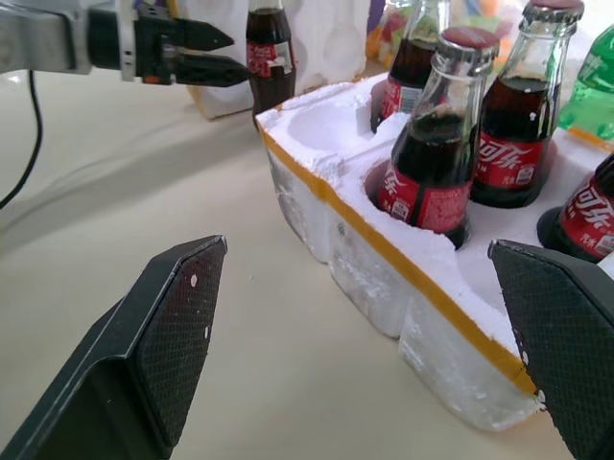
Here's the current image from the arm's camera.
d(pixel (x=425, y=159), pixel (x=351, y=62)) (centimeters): 38.6
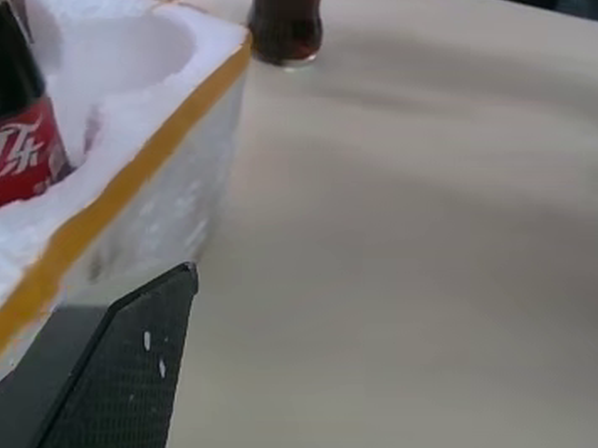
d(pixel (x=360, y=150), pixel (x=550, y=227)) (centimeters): 12.5
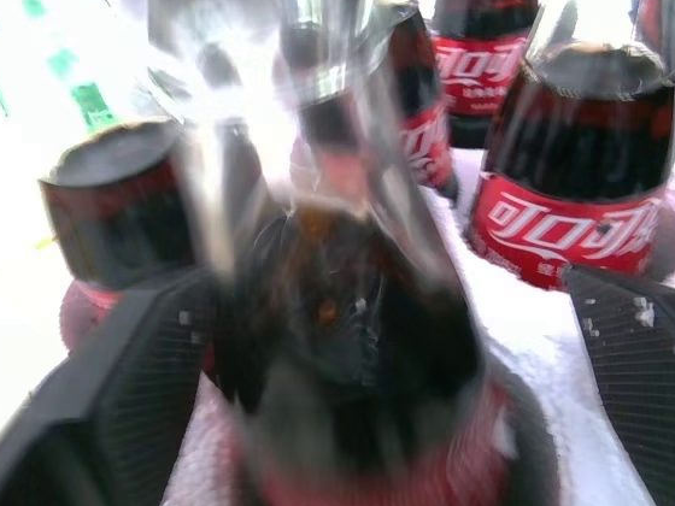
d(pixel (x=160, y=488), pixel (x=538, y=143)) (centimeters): 11.3
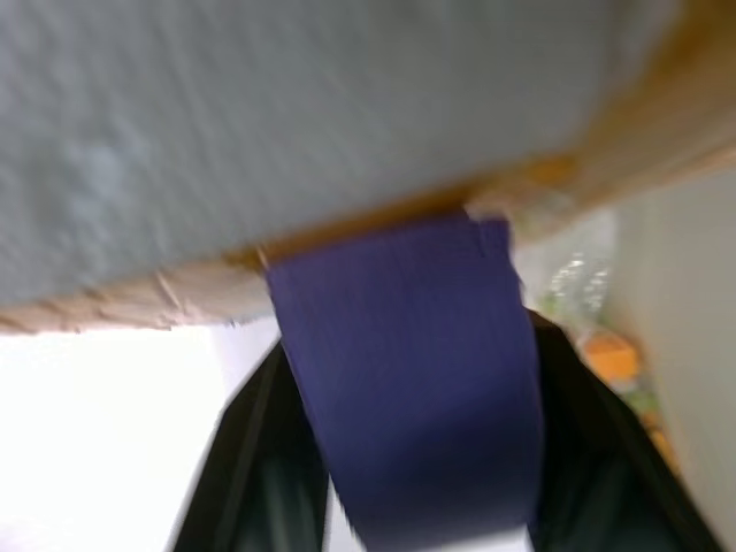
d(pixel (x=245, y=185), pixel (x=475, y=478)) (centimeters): 5.5
